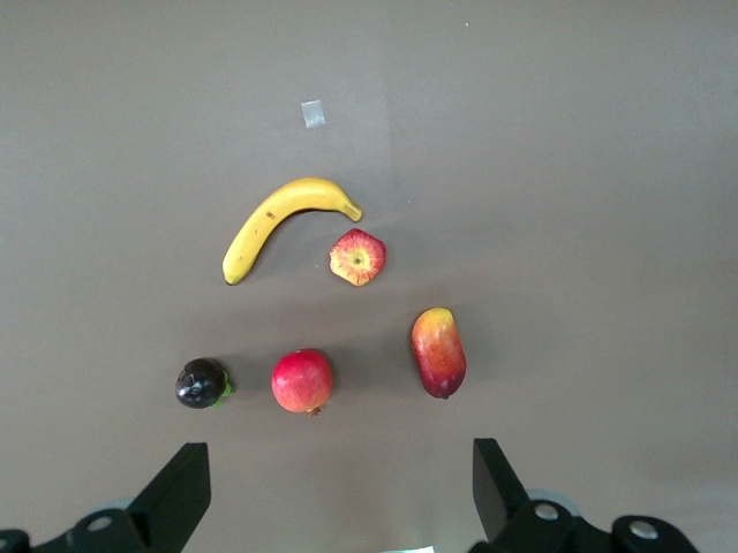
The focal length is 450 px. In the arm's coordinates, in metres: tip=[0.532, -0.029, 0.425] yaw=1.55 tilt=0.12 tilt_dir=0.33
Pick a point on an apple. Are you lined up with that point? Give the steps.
Apple: pixel (358, 257)
Spot straight below the gripper: (350, 271)
Gap right in the picture ≈ 0.010 m
Gap up in the picture ≈ 0.016 m
Picture right, in the arm's axes = (cos(yaw), sin(yaw)) = (cos(1.55), sin(1.55)) = (0.021, 1.000)
Picture up, in the arm's axes = (-sin(yaw), cos(yaw)) = (-1.000, 0.021)
Move = gap right * picture right + gap up * picture up = 0.010 * (0.021, 1.000) + 0.016 * (-1.000, 0.021) = (-0.016, 0.010) m
Target = tip + move = (0.532, -0.029) + (-0.016, 0.010) = (0.516, -0.019) m
Length of the move = sqrt((-0.016)^2 + 0.010^2) = 0.019 m
Lined up (within 0.02 m)? 0.019 < 0.02, so yes
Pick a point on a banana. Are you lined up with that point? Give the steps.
Banana: pixel (268, 216)
Spot straight below the gripper: (350, 271)
Gap right in the picture ≈ -0.096 m
Gap up in the picture ≈ 0.065 m
Picture right, in the arm's axes = (cos(yaw), sin(yaw)) = (cos(1.55), sin(1.55)) = (0.021, 1.000)
Picture up, in the arm's axes = (-sin(yaw), cos(yaw)) = (-1.000, 0.021)
Move = gap right * picture right + gap up * picture up = -0.096 * (0.021, 1.000) + 0.065 * (-1.000, 0.021) = (-0.067, -0.095) m
Target = tip + move = (0.532, -0.029) + (-0.067, -0.095) = (0.465, -0.124) m
Length of the move = sqrt((-0.067)^2 + (-0.095)^2) = 0.116 m
Lined up (within 0.02 m)? 0.116 >= 0.02, so no
